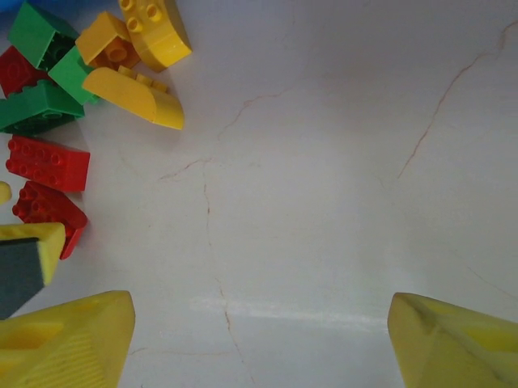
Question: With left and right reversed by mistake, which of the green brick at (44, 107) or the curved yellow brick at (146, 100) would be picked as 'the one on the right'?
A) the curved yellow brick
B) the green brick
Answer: B)

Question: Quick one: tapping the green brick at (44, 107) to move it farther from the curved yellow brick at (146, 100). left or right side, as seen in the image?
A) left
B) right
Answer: B)

